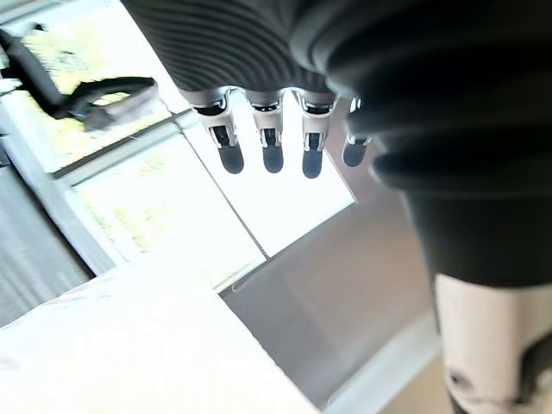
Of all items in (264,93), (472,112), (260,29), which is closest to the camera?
(472,112)

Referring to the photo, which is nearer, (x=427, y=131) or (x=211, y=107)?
(x=427, y=131)

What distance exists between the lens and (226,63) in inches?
3.27

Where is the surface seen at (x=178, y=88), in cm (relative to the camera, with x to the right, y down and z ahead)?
(-3.9, -4.7, 9.7)

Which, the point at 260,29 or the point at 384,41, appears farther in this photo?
the point at 260,29

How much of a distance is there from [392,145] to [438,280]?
0.124 ft

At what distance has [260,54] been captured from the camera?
0.257ft

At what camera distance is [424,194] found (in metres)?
0.060

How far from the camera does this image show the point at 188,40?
7.7 centimetres

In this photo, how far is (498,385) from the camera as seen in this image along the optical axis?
2.54 inches

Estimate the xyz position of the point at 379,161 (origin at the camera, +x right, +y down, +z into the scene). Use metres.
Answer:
(0.026, -0.014, 0.070)

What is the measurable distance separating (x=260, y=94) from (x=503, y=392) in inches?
4.78

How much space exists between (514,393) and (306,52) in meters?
0.098

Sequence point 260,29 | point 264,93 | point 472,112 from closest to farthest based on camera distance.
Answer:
point 472,112, point 260,29, point 264,93

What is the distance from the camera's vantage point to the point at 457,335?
69 millimetres

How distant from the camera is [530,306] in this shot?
0.187 ft

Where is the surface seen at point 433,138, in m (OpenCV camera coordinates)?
(0.031, -0.016, 0.055)

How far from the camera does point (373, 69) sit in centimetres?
5.4

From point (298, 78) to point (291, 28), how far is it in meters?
0.025

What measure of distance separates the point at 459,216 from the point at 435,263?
15 mm

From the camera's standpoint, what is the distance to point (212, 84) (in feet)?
0.301
